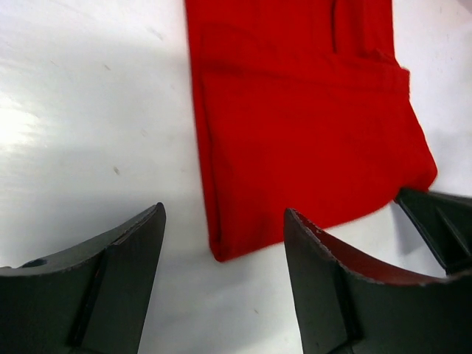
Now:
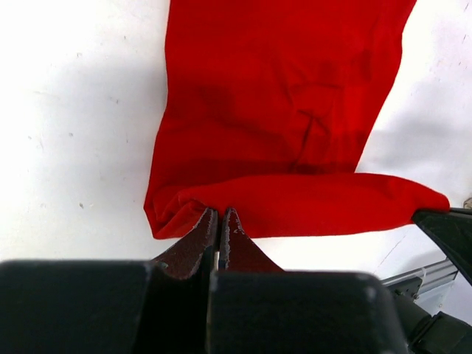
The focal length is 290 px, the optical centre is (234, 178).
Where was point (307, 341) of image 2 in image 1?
on the gripper
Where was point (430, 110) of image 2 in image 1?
[441, 100]
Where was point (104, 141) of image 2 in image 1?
[146, 82]
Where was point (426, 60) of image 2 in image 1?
[425, 50]
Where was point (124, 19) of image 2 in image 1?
out of view
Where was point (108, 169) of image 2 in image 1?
[151, 121]
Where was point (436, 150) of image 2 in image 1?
[458, 144]
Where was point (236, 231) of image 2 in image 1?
on the gripper
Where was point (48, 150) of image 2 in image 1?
[76, 83]
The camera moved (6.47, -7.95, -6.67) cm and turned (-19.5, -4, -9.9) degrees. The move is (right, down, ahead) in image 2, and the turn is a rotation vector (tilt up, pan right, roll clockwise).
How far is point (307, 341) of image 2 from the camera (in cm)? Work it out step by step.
Same point in image 1: it moves with the camera, so can't triangulate
Depth by eye ≈ 2.9 cm
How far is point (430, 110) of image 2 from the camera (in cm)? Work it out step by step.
Same point in image 1: (441, 100)
Lens distortion: small
Without the rotation = (441, 100) rotated by (19.5, 4, 9.9) degrees = (531, 20)
Disparity in x = 531 - 430 = 101 px
Pixels from centre = 531 - 234 = 297 px
Depth = (focal length × move right - pixels from centre × move ahead) / disparity = (290 × 6.47 - 297 × (-6.67)) / 101 = (1876.3 - (-1980.99)) / 101 = 3857.29 / 101 = 38.2 cm
